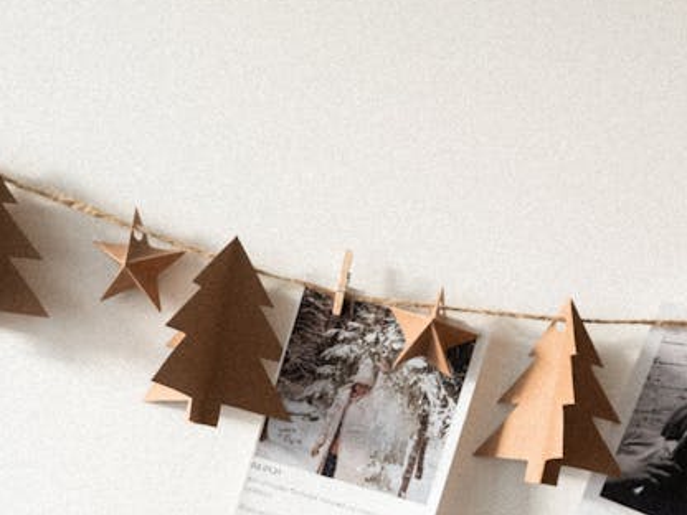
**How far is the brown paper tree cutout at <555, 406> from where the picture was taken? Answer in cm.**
68.6 centimeters.

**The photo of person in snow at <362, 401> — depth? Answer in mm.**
710 millimeters.

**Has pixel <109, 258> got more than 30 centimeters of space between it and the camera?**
Yep.

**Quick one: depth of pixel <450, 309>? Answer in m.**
0.704 meters.

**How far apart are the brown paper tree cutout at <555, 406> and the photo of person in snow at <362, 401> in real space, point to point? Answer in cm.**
8.1 centimeters.

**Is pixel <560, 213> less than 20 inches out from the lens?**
Nope.

